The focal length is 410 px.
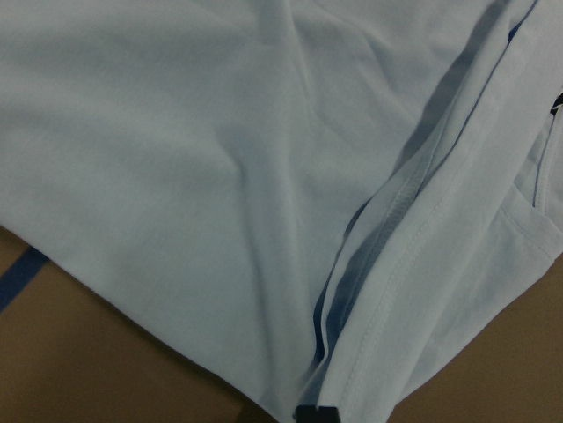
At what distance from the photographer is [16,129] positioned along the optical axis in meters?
0.170

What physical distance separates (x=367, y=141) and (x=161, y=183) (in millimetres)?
107

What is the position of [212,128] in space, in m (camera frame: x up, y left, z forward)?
(0.039, 0.033, 0.192)

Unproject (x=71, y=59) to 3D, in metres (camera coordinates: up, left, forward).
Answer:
(0.067, 0.094, 0.181)

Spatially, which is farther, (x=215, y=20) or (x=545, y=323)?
(x=545, y=323)

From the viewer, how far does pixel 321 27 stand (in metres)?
0.219

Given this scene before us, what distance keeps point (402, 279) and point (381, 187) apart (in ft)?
0.161

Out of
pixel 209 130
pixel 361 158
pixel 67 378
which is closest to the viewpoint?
pixel 67 378

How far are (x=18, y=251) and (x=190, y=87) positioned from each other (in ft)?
0.335

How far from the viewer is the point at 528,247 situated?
230 mm

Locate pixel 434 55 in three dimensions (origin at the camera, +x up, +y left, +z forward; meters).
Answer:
(0.090, -0.089, 0.238)

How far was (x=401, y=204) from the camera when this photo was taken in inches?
8.10

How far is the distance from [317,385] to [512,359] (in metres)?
0.115

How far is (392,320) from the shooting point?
0.616 ft

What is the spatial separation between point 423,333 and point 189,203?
12.5cm

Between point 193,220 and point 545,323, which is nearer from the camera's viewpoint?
point 193,220

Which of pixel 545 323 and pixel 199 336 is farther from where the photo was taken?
pixel 545 323

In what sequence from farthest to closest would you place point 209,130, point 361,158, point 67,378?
1. point 361,158
2. point 209,130
3. point 67,378

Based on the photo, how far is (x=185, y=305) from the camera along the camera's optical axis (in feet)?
0.574

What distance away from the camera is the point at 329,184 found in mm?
205

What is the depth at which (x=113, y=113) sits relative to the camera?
0.595ft

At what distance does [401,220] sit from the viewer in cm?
20.2

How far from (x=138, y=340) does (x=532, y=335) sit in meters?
0.205
